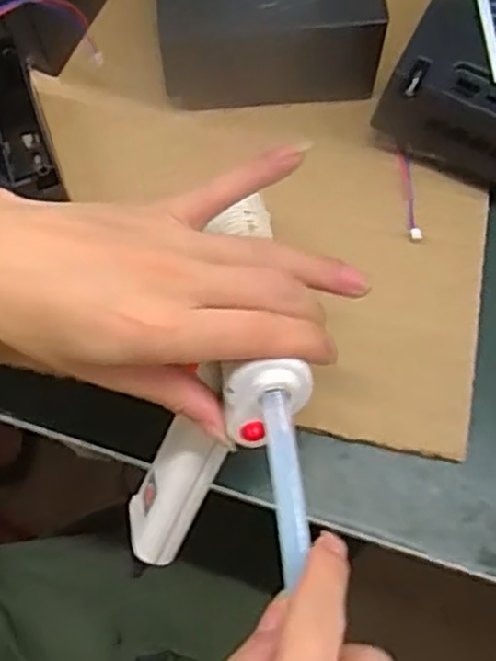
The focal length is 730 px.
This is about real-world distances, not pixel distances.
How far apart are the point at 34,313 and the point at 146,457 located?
0.480 ft

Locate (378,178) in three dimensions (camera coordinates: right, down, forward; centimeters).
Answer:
(8.4, -9.8, 46.8)

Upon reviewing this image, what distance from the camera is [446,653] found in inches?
44.37

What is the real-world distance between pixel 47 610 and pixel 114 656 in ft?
0.21

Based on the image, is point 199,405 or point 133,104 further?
point 133,104

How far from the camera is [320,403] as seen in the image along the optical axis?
1.387 feet

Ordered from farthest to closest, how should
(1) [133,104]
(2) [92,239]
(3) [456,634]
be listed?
1. (3) [456,634]
2. (1) [133,104]
3. (2) [92,239]

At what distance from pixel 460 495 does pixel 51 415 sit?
0.771 feet

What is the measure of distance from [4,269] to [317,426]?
0.667ft

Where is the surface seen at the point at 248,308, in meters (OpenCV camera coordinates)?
(0.000, -0.010, 0.302)

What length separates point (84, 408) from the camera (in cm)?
42.6

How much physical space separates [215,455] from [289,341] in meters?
0.09

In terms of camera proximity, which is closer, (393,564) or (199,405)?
(199,405)

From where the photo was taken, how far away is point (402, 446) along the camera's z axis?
41.9 centimetres

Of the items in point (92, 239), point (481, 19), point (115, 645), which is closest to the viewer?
point (92, 239)

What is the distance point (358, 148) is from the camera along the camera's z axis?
473mm

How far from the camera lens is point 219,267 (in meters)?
0.30

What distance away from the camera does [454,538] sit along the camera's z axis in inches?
15.83

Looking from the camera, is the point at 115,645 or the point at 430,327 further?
the point at 115,645

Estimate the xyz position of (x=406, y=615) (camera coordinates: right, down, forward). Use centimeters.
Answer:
(24.4, 44.1, 118.0)

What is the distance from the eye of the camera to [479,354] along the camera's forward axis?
44.4 cm

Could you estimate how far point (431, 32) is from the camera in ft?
1.37
